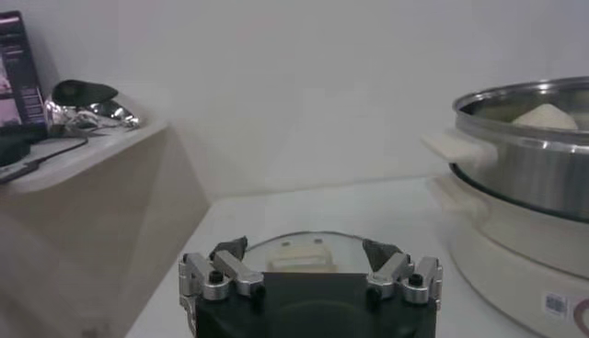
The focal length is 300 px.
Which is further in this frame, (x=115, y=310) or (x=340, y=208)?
(x=115, y=310)

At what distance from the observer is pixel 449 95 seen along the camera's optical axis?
618 mm

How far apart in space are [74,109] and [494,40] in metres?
0.84

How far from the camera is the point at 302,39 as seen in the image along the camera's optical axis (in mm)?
604

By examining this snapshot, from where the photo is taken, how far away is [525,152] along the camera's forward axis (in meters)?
0.26

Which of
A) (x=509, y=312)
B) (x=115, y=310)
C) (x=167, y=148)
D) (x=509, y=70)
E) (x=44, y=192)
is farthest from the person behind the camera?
(x=115, y=310)

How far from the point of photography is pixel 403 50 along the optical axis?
23.47 inches

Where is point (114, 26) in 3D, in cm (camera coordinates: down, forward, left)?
(-30.0, 62.3, 37.8)

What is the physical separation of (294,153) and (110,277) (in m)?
0.66

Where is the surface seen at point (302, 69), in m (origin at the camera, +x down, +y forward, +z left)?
(-0.208, 0.624, -0.013)

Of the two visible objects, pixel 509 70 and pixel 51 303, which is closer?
pixel 509 70

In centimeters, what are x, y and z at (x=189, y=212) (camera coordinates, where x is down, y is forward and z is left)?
(10.7, 76.7, 27.1)

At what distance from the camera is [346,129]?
2.165 feet

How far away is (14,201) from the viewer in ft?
2.62

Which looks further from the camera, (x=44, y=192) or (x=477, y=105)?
(x=44, y=192)

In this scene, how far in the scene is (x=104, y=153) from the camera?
492mm

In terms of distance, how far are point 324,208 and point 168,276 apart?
1.015 feet

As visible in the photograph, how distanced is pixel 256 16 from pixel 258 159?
0.30 meters

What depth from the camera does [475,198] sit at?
12.66 inches

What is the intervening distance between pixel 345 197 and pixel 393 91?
243 millimetres

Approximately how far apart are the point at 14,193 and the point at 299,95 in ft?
1.60

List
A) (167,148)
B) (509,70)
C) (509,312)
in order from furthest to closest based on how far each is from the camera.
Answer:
(167,148)
(509,70)
(509,312)

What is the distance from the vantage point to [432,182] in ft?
1.26
